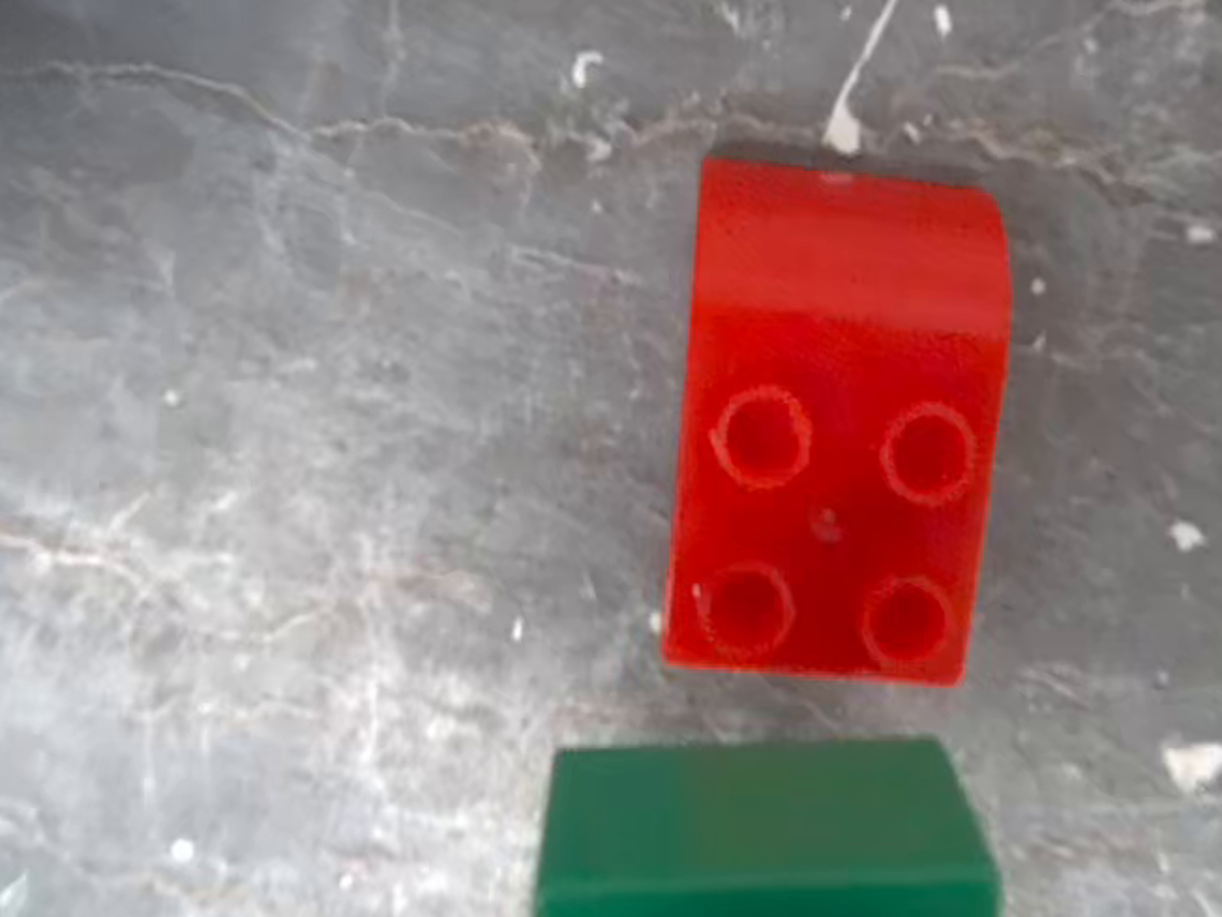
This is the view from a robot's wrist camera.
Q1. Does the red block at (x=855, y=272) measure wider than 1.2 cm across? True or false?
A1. True.

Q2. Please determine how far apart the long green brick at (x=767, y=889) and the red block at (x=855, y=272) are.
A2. The distance is about 5.7 cm.

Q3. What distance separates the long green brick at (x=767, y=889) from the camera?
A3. That's 8.2 cm.

